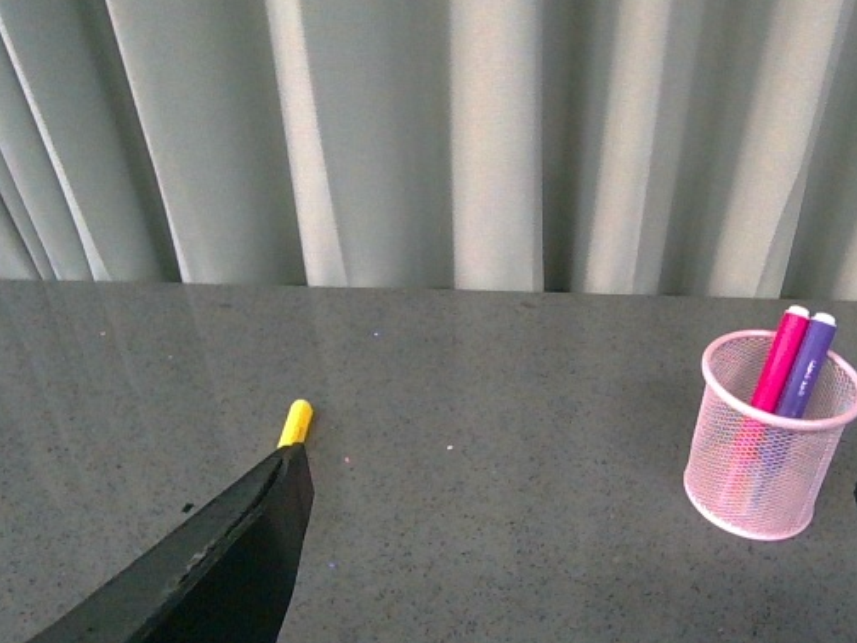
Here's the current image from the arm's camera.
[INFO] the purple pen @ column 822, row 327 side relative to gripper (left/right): Right
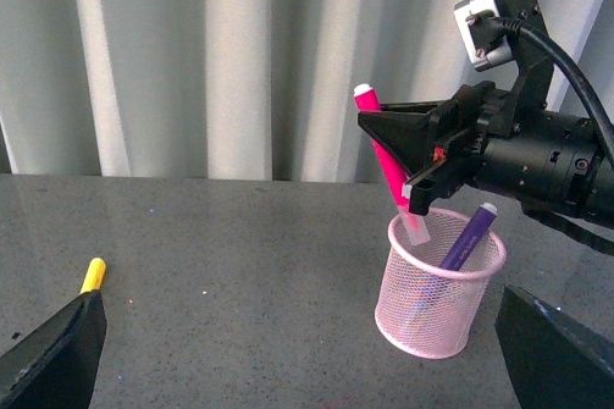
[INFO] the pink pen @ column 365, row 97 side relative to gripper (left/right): Right
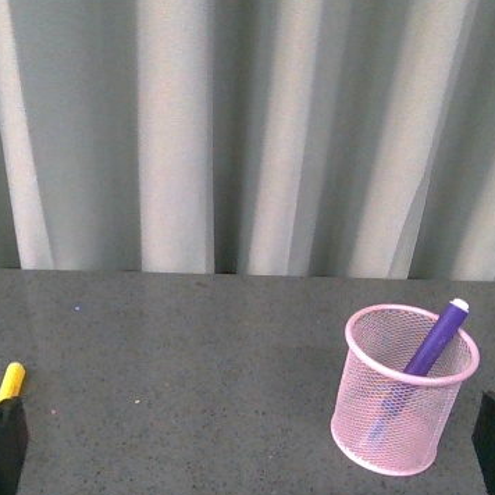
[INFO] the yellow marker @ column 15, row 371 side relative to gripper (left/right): Left
